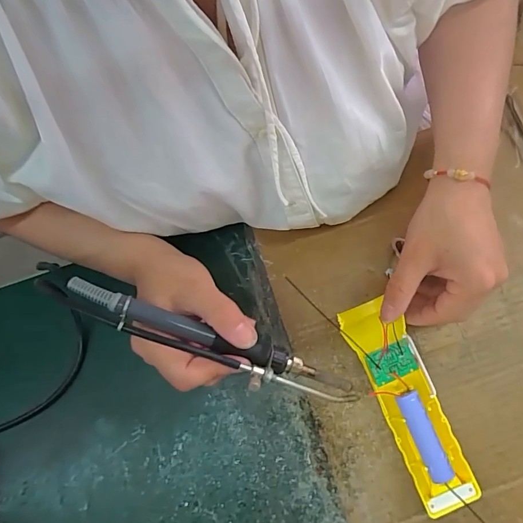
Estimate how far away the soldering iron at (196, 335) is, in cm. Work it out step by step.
Opposite edges: (35, 283), (358, 398)
Real size parallel to the image plane ≈ 22.2 cm
Apparent size = √((358 − 35)² + (398 − 283)²) = 343 px
Focal length ≈ 410 px
Depth = focal length × real size ÷ apparent size = 410 × 22.2 ÷ 343 = 26.5 cm
